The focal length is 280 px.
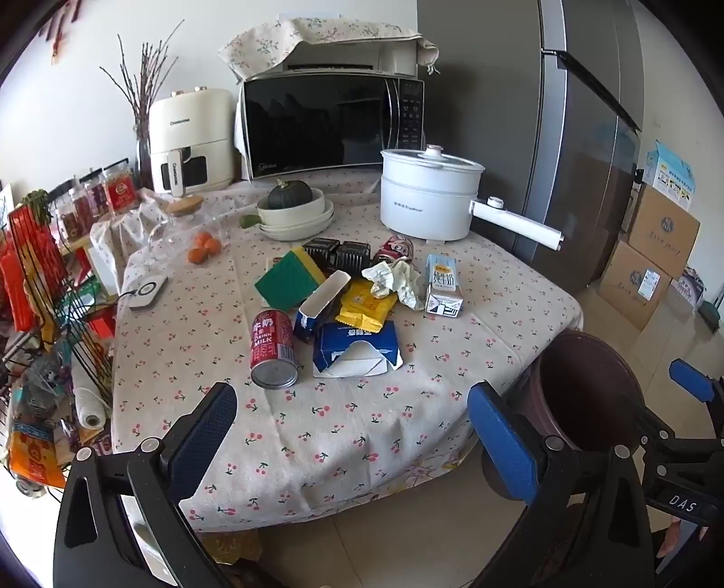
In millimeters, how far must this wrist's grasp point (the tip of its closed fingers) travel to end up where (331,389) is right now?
176

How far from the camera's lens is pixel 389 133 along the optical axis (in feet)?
1.971

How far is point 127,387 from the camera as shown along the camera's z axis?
0.266 m

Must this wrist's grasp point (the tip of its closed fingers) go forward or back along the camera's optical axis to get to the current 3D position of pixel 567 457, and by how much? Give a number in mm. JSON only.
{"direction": "back", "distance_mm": 76}

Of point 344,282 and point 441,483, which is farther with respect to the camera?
point 441,483

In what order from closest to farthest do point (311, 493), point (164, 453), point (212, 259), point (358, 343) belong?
point (164, 453), point (311, 493), point (358, 343), point (212, 259)

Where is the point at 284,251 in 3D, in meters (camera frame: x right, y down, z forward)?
(-0.137, -0.106, 0.533)

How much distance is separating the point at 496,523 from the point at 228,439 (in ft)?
1.708

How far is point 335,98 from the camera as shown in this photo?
19.75 inches

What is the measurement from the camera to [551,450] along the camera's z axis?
6.0 cm

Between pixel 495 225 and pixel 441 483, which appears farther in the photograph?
pixel 495 225

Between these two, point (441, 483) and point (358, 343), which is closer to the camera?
point (358, 343)

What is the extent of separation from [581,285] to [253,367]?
1.289 meters

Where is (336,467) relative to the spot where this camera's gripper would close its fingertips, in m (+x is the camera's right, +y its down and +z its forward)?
(-0.016, 0.117, 0.097)

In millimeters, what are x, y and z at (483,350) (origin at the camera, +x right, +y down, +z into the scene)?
(163, 57, 322)

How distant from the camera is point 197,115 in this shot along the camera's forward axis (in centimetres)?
46.7

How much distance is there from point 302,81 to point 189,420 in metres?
0.641

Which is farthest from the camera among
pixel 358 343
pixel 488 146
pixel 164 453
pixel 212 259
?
pixel 488 146

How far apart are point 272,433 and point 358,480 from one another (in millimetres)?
101

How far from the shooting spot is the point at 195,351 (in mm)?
327

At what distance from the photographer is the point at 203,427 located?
0.257 ft

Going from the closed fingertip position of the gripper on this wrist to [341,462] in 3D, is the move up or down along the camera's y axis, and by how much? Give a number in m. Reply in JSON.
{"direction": "down", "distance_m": 0.111}

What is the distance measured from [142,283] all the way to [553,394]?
2.826 feet

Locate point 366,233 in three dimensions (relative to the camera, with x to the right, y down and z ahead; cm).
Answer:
(2.8, -15.6, 59.1)

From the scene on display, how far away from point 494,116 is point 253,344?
782 mm

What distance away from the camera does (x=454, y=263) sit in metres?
0.423

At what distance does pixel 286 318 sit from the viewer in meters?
0.323
